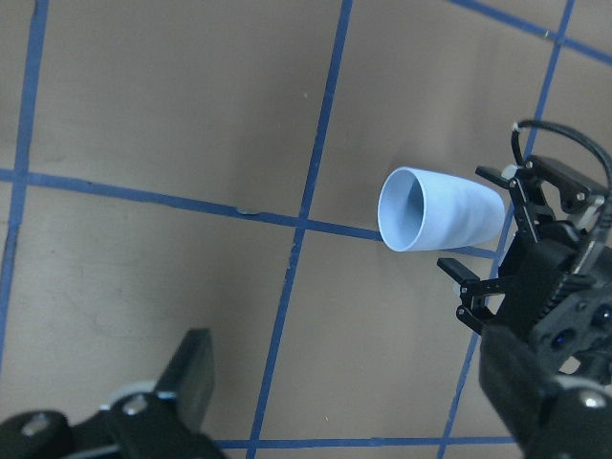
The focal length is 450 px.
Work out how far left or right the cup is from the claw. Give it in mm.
Probably 84 millimetres to the right.

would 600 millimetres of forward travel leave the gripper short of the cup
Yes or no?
no

